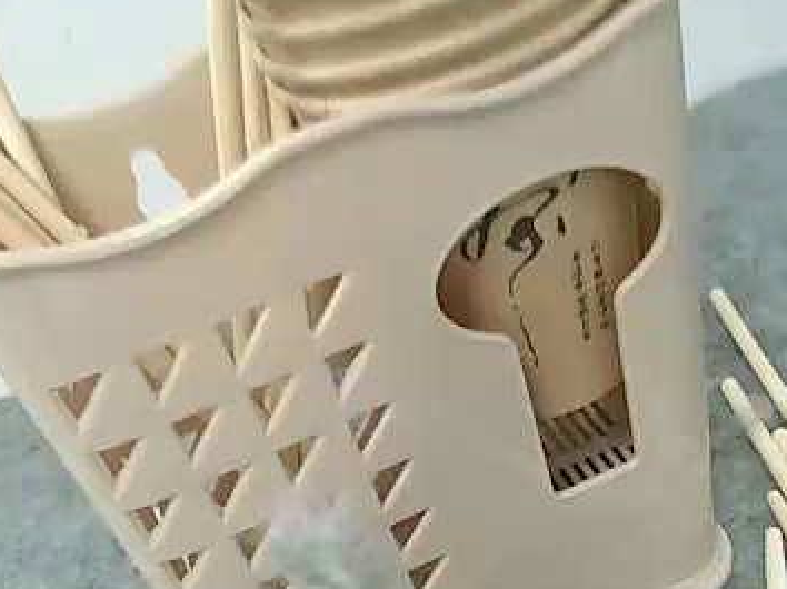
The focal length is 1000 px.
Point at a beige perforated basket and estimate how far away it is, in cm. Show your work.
Pixel: (341, 347)
Edge pixels: (49, 444), (697, 287)
Span in the image = √((697 − 49)² + (444 − 287)²) = 667 px
Actual span ≈ 13.4 cm
Depth = focal length × actual span ÷ span in the image = 1000 × 13.4 ÷ 667 = 20.1 cm
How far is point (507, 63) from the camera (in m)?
0.169
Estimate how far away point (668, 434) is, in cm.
23.4
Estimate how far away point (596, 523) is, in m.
0.243
